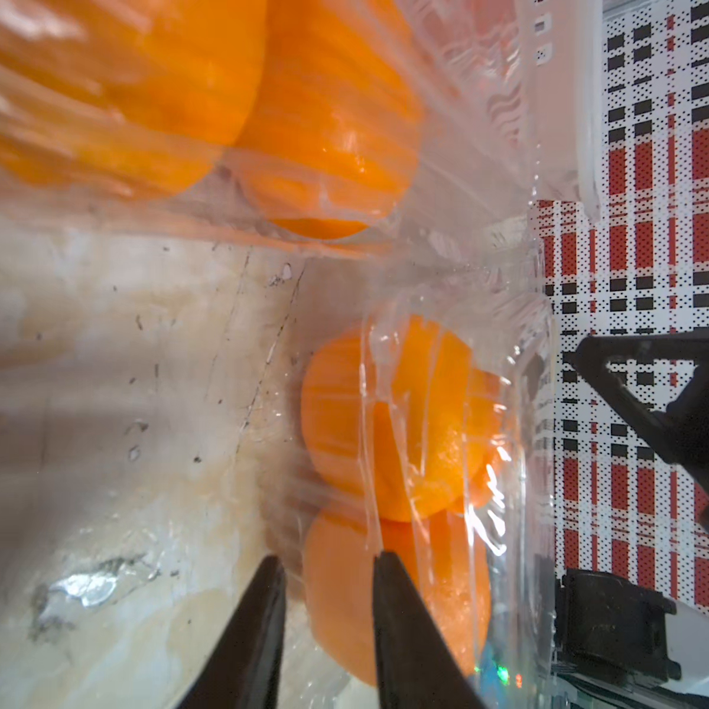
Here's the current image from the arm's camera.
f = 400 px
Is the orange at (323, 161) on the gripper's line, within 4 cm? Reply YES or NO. NO
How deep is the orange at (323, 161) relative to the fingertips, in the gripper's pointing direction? That'd be 2.5 in.
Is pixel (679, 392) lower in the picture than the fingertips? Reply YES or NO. NO.
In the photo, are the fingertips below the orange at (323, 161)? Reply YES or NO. YES.
